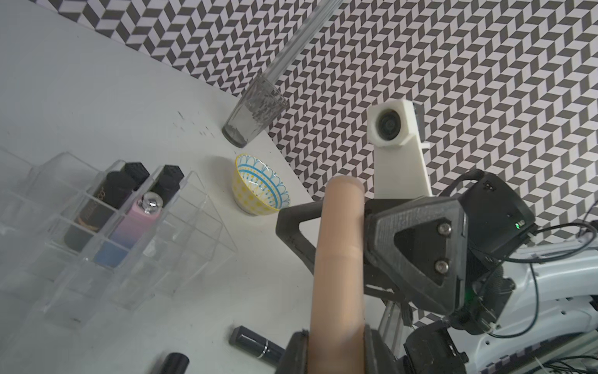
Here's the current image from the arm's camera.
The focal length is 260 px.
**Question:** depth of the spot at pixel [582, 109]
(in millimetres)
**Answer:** roughly 509 millimetres

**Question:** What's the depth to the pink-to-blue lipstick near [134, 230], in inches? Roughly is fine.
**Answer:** roughly 10 inches

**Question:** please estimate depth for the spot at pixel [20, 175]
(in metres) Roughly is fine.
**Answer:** roughly 0.27 metres

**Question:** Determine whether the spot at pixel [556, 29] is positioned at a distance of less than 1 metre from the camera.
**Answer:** yes

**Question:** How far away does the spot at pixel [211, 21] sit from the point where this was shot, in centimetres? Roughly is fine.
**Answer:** roughly 62 centimetres

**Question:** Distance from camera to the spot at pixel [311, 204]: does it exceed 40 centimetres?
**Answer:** no

